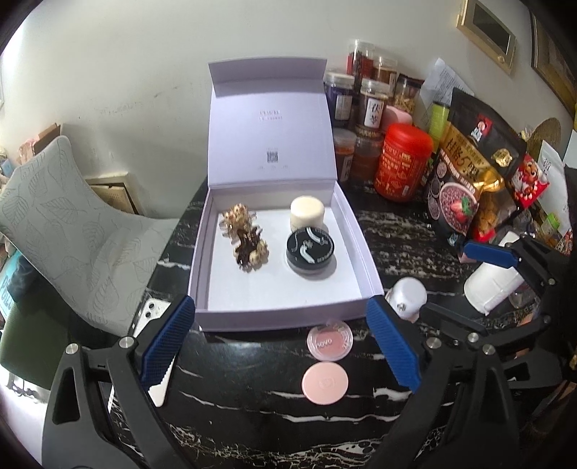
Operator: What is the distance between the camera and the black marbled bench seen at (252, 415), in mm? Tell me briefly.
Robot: The black marbled bench seen at (252, 415) sits about 183 millimeters away.
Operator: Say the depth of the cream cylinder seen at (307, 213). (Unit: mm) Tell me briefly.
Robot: The cream cylinder seen at (307, 213) sits about 329 millimeters away.
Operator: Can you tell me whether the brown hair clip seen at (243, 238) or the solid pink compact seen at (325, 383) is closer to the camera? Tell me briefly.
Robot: It's the solid pink compact.
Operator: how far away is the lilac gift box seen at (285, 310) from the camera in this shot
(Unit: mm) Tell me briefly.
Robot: It's 224 millimeters away.
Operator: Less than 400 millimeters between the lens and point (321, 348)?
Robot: yes
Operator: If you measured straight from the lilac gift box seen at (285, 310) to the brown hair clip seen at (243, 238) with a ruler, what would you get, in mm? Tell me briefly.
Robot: Estimated: 125 millimeters.
